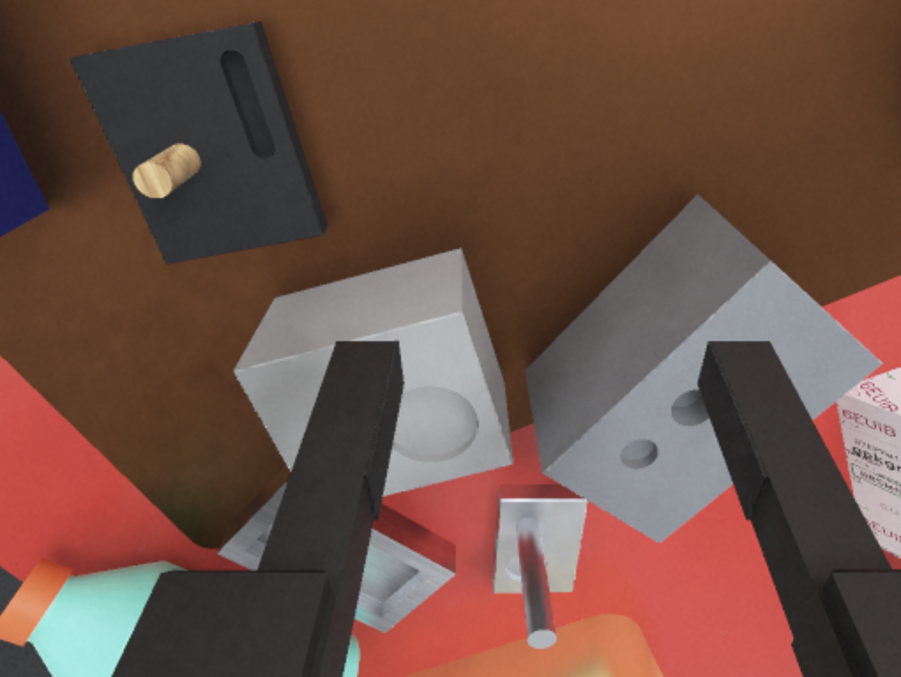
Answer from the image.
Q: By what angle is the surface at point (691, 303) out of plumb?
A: 0 deg.
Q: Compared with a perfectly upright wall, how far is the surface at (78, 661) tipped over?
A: 52 deg.
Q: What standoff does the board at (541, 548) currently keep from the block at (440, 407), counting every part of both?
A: 5.5 centimeters.
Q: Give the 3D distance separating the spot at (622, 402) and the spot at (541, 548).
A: 11.2 centimeters.
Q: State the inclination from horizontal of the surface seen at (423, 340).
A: 0 deg.
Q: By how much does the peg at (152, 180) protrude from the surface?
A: 2.2 centimeters.
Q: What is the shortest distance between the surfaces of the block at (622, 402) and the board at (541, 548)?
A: 3.2 centimeters.
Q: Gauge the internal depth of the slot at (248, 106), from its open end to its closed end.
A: 0.5 centimeters.
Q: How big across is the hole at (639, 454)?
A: 1.3 centimeters.
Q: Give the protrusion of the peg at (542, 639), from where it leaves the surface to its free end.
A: 5.5 centimeters.
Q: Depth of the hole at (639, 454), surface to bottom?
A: 0.4 centimeters.
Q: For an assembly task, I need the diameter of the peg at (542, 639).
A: 1.1 centimeters.
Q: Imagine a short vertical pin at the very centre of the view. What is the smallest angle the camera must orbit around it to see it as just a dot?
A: 31 deg.
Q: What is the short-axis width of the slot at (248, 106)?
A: 0.8 centimeters.
